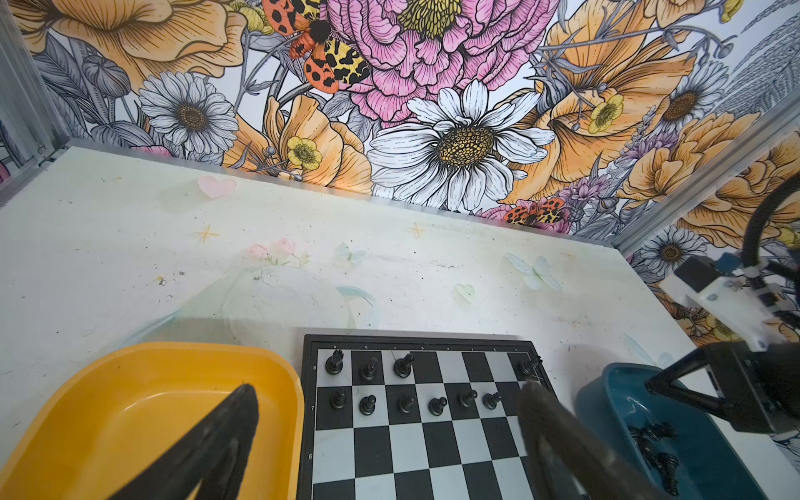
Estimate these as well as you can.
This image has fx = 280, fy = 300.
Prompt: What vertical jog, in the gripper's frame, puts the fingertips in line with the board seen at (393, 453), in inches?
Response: Down: 7.8 inches.

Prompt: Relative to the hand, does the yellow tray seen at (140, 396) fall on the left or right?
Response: Left.

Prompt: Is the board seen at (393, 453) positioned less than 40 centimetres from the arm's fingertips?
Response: Yes.

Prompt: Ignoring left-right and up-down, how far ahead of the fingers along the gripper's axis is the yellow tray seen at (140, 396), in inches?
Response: Approximately 3.9 inches.

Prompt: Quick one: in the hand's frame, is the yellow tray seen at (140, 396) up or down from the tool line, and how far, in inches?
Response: Down: 5.2 inches.

